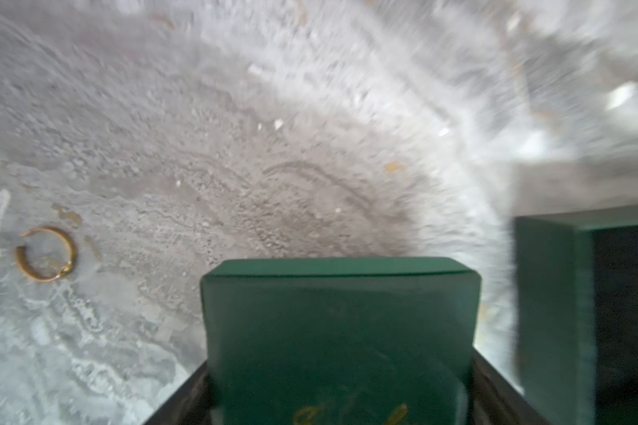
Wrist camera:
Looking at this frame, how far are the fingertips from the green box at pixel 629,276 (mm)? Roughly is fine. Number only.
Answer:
138
